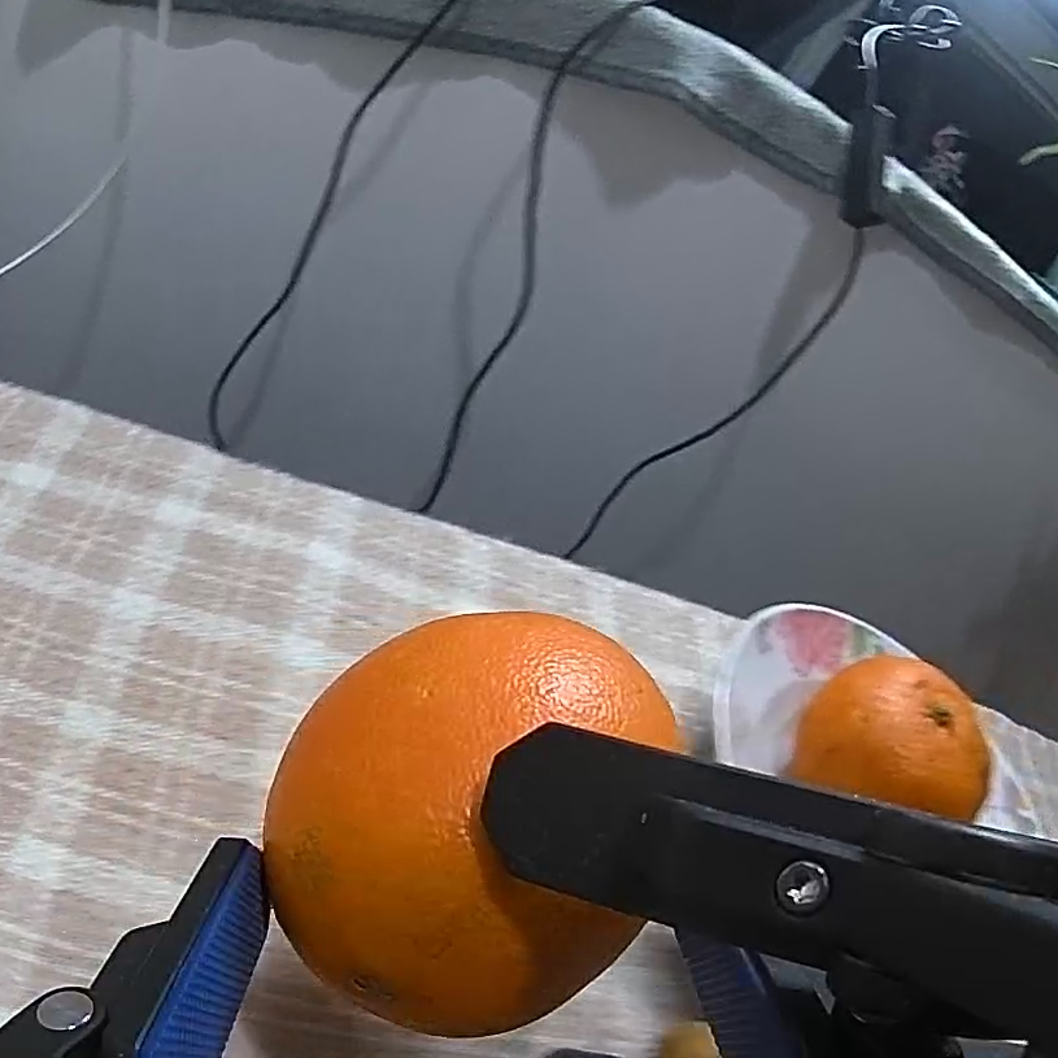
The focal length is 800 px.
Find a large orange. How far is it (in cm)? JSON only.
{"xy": [397, 904], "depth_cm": 9.9}
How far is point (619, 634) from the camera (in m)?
0.278
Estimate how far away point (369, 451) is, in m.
0.469
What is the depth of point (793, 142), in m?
0.316
